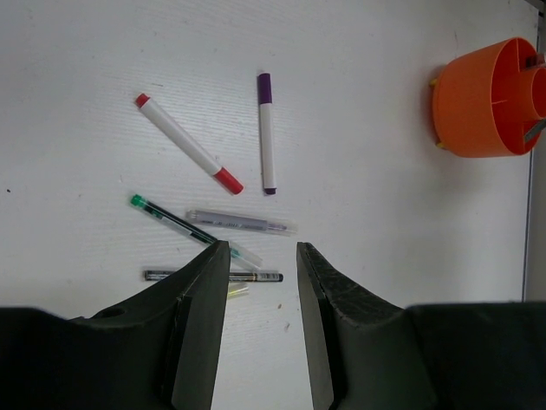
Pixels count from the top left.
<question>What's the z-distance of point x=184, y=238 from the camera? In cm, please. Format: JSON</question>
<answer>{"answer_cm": 31.4}</answer>
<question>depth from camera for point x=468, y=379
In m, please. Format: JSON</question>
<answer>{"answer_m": 0.029}</answer>
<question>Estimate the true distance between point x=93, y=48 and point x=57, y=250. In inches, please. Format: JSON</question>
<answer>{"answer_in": 6.4}</answer>
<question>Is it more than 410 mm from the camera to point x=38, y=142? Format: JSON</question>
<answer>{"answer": false}</answer>
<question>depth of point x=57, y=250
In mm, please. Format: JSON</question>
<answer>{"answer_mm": 264}</answer>
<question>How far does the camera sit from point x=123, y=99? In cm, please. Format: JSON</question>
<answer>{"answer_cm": 28.4}</answer>
